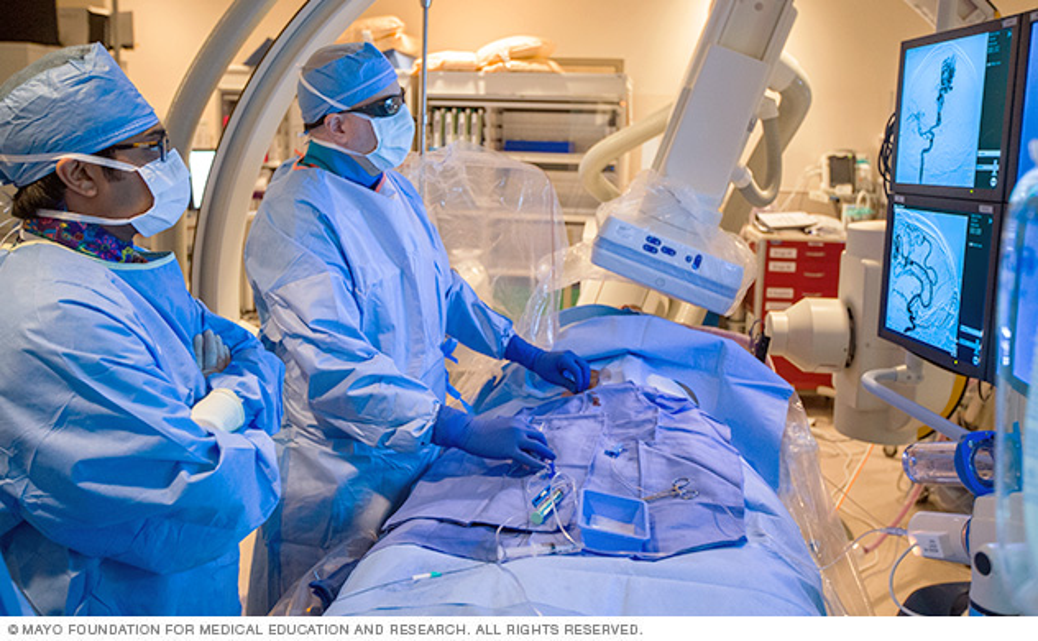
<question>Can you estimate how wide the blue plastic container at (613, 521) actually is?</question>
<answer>0.12 meters</answer>
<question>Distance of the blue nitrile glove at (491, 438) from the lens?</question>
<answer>2.47 meters</answer>
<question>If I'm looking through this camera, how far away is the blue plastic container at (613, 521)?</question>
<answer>2.29 meters</answer>
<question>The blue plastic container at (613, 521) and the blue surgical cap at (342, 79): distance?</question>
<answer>1.05 meters</answer>
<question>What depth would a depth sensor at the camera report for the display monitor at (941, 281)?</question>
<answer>2.60 meters</answer>
